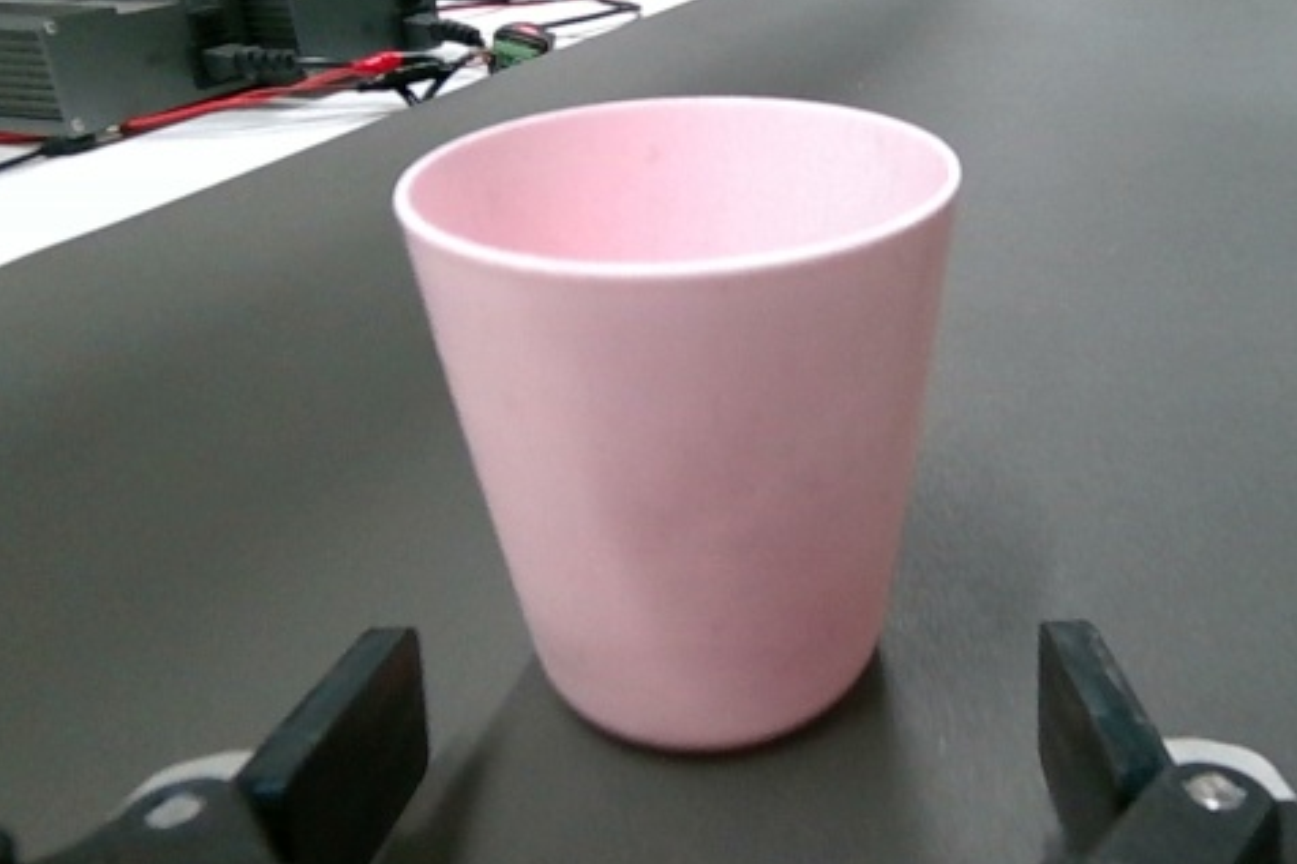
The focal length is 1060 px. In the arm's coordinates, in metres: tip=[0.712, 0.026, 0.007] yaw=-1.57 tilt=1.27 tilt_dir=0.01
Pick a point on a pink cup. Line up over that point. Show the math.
Pink cup: pixel (682, 292)
Where the gripper would land: (739, 705)
Gap right in the image ≈ 0.000 m
Gap up in the image ≈ -0.025 m (measured parallel to the ground, though from here the point appears above the landing spot)
Image right, in the arm's axes = (cos(yaw), sin(yaw)) = (cos(-1.57), sin(-1.57)) = (0.001, -1.000)
Image up, in the arm's axes = (-sin(yaw), cos(yaw)) = (1.000, 0.001)
Move = gap right × image right + gap up × image up = 0.000 × (0.001, -1.000) + (-0.025) × (1.000, 0.001) = (-0.025, 0.000) m
Target = tip + move = (0.712, 0.026) + (-0.025, 0.000) = (0.687, 0.026) m
Length of the move = √((-0.025)² + 0.000²) = 0.025 m
Already lined up (within 0.02 m)? 0.025 ≥ 0.02, so no
